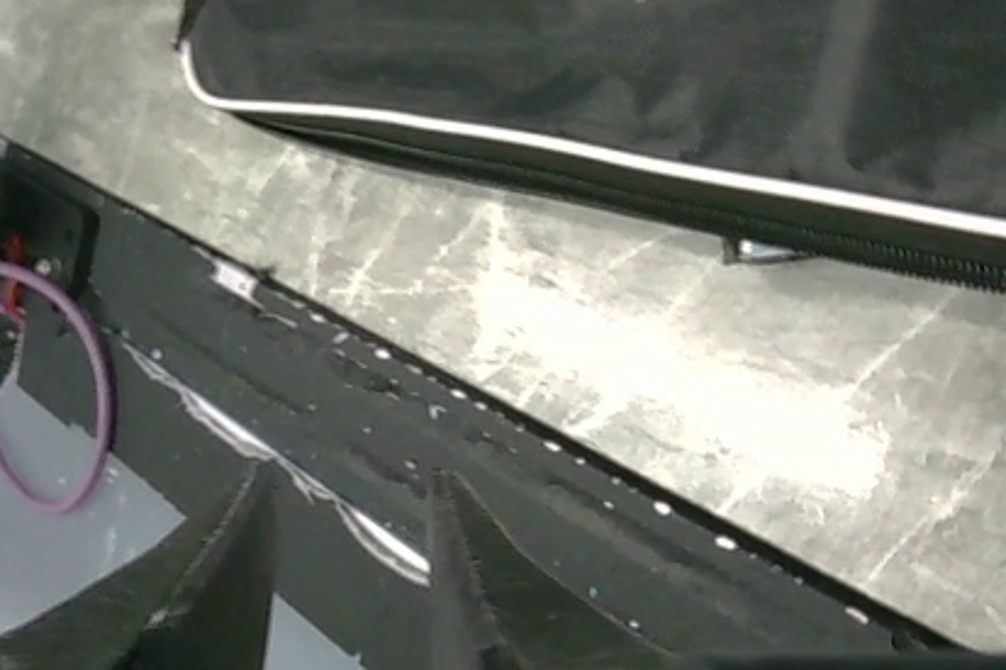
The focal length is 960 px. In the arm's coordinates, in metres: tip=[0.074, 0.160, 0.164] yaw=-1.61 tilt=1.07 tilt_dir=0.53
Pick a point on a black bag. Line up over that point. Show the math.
Black bag: pixel (831, 20)
Spot straight below the gripper: (775, 417)
Error right in the image ≈ 0.027 m
Error up in the image ≈ 0.092 m
Image right, in the arm's axes = (cos(yaw), sin(yaw)) = (cos(-1.61), sin(-1.61)) = (-0.039, -0.999)
Image up, in the arm's axes = (-sin(yaw), cos(yaw)) = (0.999, -0.039)
Move = error right × image right + error up × image up = 0.027 × (-0.039, -0.999) + 0.092 × (0.999, -0.039) = (0.091, -0.031) m
Goal = tip + move = (0.074, 0.160) + (0.091, -0.031) = (0.165, 0.129) m
Length of the move = √(0.091² + (-0.031)²) = 0.096 m
Already lined up (within 0.02 m)? 0.096 ≥ 0.02, so no
